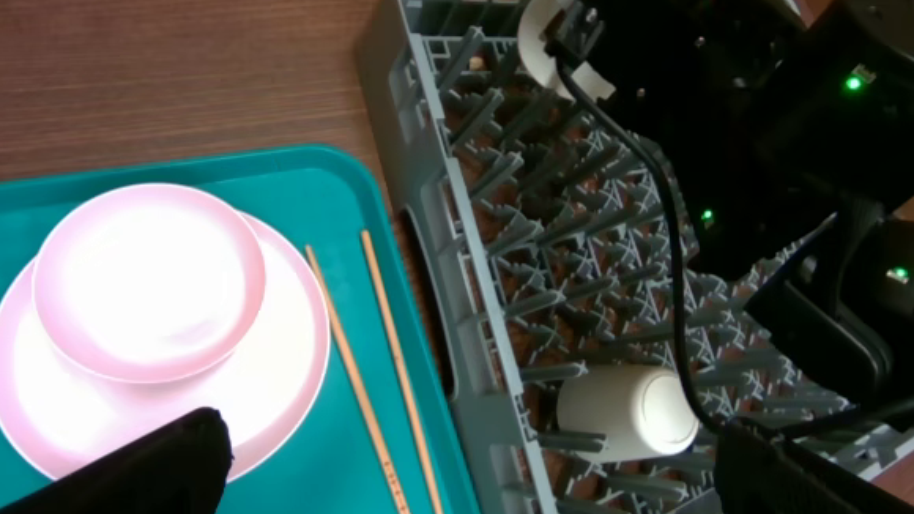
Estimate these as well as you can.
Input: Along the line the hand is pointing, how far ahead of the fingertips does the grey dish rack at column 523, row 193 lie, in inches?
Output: Still 14.8 inches.
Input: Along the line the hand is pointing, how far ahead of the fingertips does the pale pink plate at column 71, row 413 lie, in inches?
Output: Still 6.3 inches.
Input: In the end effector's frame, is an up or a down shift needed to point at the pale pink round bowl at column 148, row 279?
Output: It's down.
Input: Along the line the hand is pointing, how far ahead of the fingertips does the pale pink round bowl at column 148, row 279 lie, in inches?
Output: Still 8.8 inches.
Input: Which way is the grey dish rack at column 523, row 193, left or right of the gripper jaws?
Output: Right for the grey dish rack at column 523, row 193.
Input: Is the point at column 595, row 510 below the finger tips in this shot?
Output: Yes.
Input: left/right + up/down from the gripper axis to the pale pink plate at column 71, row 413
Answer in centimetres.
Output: Move 24.1 centimetres left and 14.7 centimetres down.
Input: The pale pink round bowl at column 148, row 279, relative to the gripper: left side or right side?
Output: left
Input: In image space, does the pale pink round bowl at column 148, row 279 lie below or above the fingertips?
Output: In the picture, the pale pink round bowl at column 148, row 279 is above the fingertips.
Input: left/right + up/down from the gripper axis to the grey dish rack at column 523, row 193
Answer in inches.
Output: Shift 1.8 inches right and 3.3 inches down.
